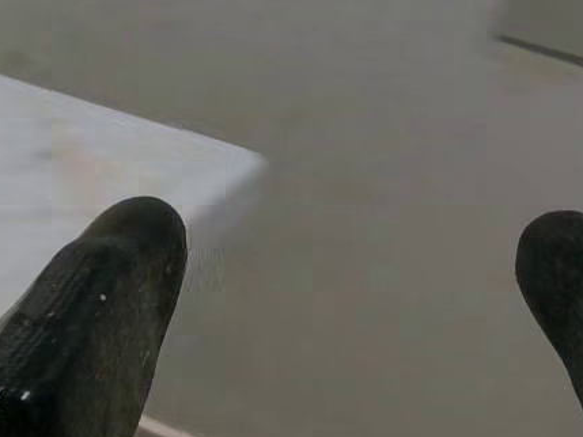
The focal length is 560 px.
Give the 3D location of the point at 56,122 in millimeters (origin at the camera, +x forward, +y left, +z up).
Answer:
(434, 185, 76)

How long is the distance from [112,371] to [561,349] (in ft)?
0.23

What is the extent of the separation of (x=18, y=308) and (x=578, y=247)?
8.0cm

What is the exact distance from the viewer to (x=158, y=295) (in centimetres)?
8.9

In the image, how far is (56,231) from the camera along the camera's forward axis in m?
0.32

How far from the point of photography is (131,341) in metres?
0.08

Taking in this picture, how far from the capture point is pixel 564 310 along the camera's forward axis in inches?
3.48

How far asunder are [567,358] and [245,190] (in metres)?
0.39

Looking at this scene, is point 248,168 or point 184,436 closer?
point 248,168

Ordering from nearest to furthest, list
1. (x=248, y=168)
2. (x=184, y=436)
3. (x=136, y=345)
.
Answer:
1. (x=136, y=345)
2. (x=248, y=168)
3. (x=184, y=436)

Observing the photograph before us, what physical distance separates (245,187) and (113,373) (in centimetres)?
39.6

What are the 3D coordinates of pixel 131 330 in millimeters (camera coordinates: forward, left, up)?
(78, 22, -15)

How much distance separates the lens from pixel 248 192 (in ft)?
1.56

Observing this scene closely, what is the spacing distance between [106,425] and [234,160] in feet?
1.30

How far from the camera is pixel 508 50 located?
58.2 centimetres

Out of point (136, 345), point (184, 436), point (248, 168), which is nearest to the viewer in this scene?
point (136, 345)

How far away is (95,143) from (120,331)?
14.91 inches

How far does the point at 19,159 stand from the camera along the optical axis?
0.38m

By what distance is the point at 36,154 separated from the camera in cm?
38.7

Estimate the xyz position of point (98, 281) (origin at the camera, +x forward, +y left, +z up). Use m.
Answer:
(0.072, 0.025, -0.008)

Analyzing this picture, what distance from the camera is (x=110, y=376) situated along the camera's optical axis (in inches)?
2.83
